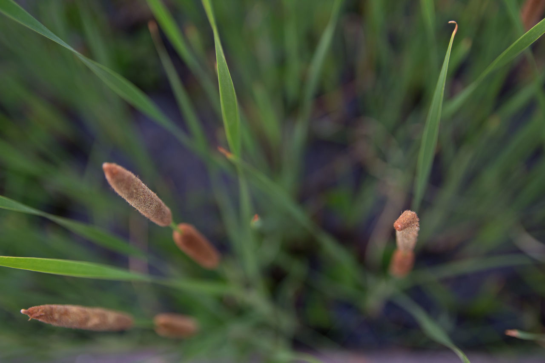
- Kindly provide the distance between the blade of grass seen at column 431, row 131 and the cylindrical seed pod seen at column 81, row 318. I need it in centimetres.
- Approximately 17.9 cm
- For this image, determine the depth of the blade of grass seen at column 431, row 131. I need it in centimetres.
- Approximately 17.8 cm
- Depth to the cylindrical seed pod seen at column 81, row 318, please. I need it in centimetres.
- Approximately 17.8 cm
